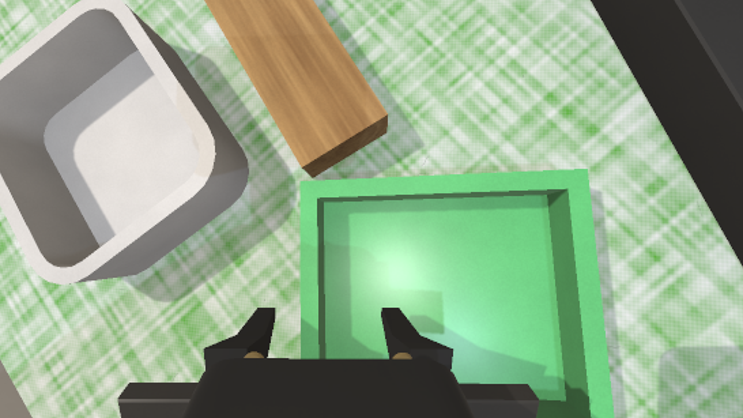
Sideways distance, fingertips to the tray at (467,283)? Report lengths in cm. Positive means right.
5.7
Would a 8 centimetres advance of the TCP along its approach vector fall short of the tray at (101,146)? Return a boolean.
false
Robot self-check: advance 9.9 centimetres in gripper direction; still short of point (7,106)? Return a boolean.
false
distance left right from fingers to the tray at (101,146)? Report lengths in cm. Count right as positive.
-11.6
side-to-side offset of the block at (290,53) from fingertips
Report lengths in cm. Positive means right.
-1.6
